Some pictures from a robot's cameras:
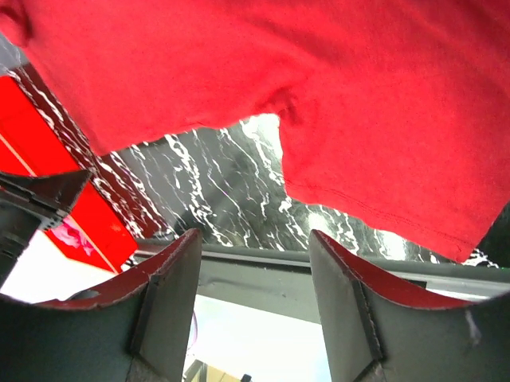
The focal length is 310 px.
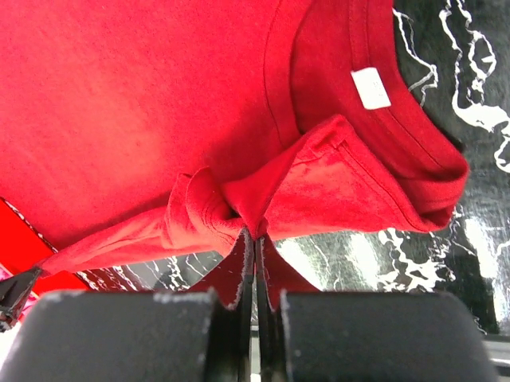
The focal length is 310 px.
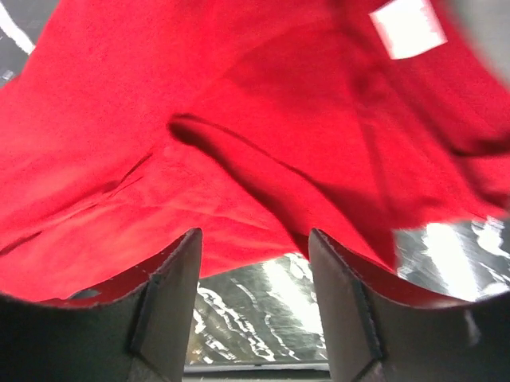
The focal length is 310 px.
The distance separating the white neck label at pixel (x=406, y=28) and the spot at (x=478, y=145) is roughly 7.8 centimeters.
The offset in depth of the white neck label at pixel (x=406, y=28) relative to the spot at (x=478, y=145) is -2.7 centimeters.
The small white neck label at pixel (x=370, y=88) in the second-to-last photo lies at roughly 20.5 centimeters from the camera.
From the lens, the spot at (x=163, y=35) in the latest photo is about 18.1 centimeters away.
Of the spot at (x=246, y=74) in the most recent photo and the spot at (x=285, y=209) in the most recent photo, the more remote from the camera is the spot at (x=285, y=209) in the most recent photo.
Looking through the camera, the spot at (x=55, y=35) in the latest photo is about 20.4 centimeters away.
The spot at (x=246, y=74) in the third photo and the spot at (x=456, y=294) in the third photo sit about 23.6 centimeters from each other.
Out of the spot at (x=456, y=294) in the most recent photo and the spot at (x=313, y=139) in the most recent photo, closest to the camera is the spot at (x=313, y=139) in the most recent photo.
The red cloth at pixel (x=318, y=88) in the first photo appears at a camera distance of 25.5 centimeters.
